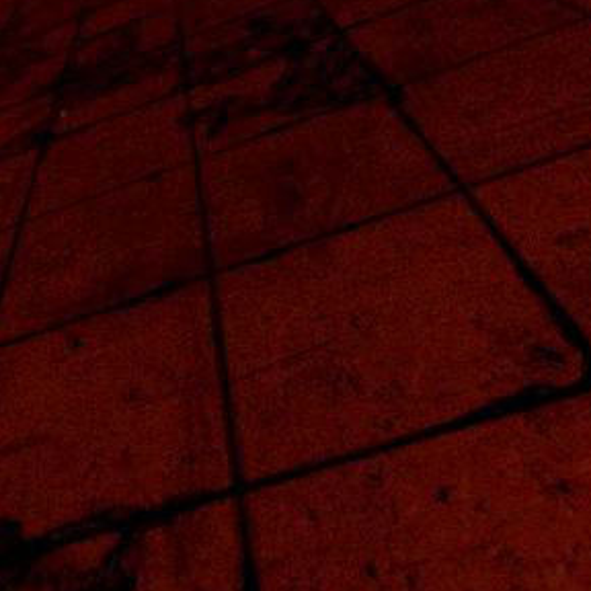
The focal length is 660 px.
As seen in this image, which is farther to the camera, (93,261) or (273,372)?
(93,261)

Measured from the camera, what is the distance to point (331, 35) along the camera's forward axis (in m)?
2.26

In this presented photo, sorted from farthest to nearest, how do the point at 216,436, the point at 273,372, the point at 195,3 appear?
the point at 195,3
the point at 273,372
the point at 216,436

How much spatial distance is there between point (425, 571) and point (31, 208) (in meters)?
1.57

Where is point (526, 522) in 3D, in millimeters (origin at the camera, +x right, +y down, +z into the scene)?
(282, 282, 862)

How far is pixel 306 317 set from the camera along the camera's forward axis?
1244 millimetres

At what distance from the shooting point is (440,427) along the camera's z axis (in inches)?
39.2

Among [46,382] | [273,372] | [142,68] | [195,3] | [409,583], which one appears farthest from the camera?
[195,3]

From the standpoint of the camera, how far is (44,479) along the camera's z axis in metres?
1.11

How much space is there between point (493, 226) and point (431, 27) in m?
1.04

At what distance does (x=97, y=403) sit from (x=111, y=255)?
49cm

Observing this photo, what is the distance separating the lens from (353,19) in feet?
7.58

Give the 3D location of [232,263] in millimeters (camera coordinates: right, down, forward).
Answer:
(-144, -71, 1434)

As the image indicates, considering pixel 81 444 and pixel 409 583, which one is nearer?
pixel 409 583

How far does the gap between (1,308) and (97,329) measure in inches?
13.5

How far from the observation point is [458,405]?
102 cm

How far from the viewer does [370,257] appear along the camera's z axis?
1324 millimetres

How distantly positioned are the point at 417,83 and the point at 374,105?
0.45 ft

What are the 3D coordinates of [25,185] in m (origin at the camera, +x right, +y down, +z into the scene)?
(-0.89, -0.36, 2.06)

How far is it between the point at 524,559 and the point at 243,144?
133 cm

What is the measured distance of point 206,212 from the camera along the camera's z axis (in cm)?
163

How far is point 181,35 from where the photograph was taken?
276 centimetres

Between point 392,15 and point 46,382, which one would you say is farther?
point 392,15
